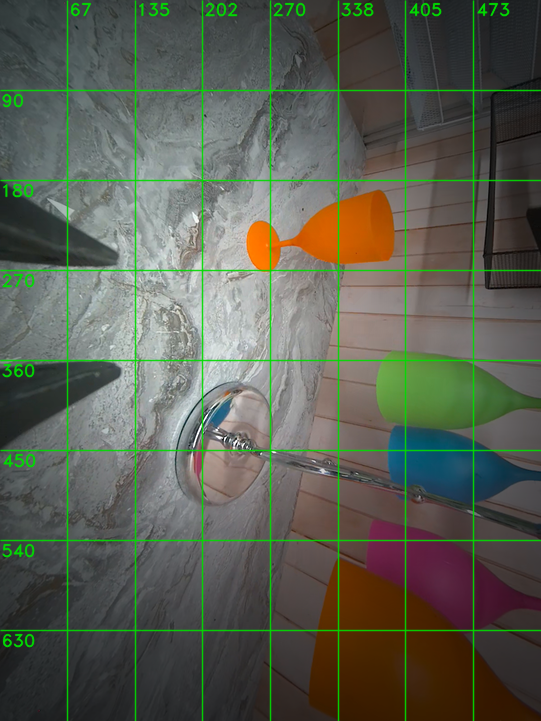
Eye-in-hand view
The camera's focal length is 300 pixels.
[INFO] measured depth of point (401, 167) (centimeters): 67
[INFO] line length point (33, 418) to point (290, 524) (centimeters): 58
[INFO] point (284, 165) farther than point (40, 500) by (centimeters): 18
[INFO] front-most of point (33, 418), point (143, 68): point (33, 418)
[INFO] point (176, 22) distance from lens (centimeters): 28
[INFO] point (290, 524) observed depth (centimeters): 57
